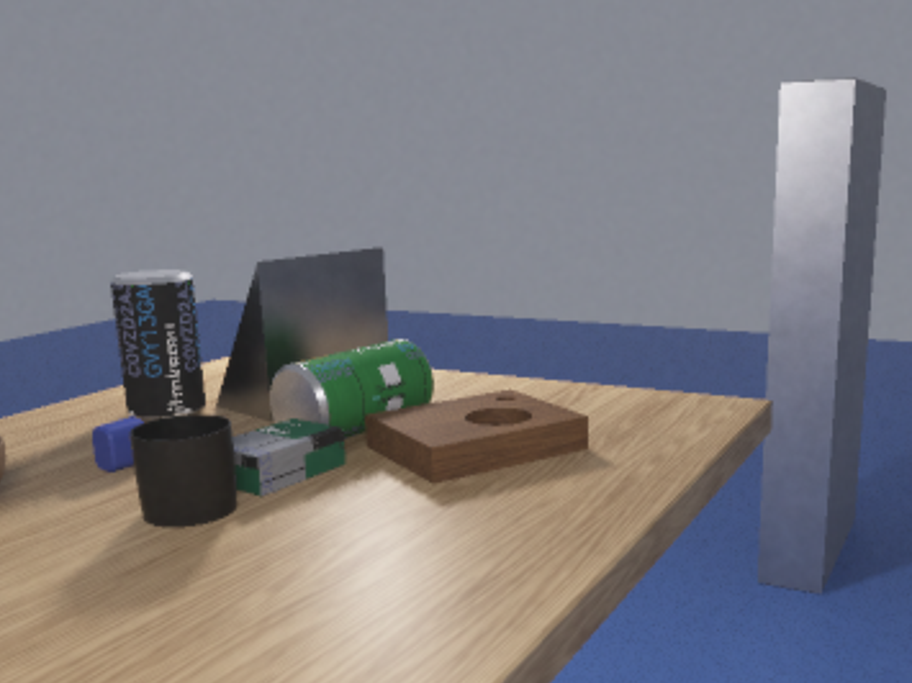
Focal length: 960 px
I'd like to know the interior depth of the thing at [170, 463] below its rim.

0.05 meters

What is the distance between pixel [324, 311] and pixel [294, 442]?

0.21 meters

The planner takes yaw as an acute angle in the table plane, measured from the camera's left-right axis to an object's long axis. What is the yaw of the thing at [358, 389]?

49 deg

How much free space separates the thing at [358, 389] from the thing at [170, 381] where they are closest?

0.12 meters

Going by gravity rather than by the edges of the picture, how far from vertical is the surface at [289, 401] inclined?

0 deg

